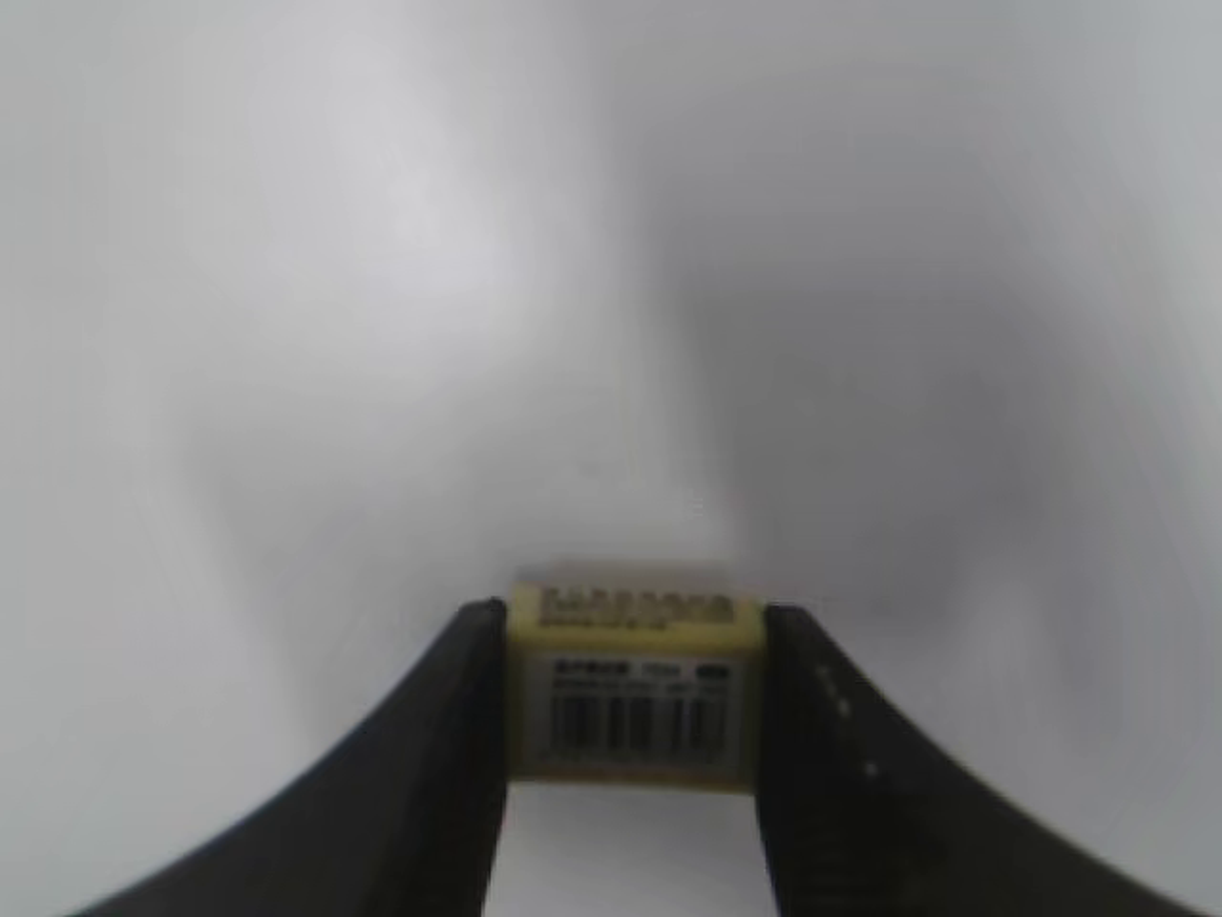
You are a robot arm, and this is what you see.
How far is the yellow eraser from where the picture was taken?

approx. 10.9 cm

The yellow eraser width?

approx. 2.9 cm

